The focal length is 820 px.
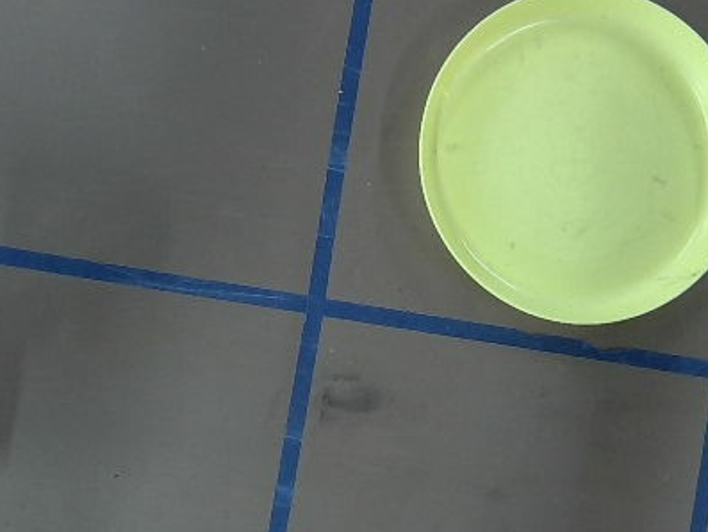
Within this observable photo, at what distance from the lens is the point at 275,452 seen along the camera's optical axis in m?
0.45

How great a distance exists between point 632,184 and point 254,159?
0.21 metres

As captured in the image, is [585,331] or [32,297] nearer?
[32,297]

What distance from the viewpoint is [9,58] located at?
0.45 meters

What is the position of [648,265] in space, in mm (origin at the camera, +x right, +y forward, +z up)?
(166, 472, 0)

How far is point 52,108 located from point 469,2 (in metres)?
0.24

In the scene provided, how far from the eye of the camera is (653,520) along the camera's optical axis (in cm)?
47.0

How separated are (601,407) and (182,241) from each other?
254 millimetres

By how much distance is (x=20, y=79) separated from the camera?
448 mm

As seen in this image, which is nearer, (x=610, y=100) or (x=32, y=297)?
(x=32, y=297)

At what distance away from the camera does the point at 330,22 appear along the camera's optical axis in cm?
46.7

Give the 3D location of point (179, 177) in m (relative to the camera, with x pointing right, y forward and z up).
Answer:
(-0.096, 0.454, 0.049)

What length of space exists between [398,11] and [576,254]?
6.65 inches

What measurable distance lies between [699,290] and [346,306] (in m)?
0.20

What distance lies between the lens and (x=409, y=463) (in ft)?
1.50

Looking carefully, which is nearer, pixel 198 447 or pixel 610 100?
pixel 198 447

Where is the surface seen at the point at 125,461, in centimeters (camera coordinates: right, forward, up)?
(-12.5, 44.3, -10.7)

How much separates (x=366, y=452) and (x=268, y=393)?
0.06 meters

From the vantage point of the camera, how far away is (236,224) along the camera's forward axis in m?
0.46

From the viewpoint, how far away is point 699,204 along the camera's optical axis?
475 millimetres

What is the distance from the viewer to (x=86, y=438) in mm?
441
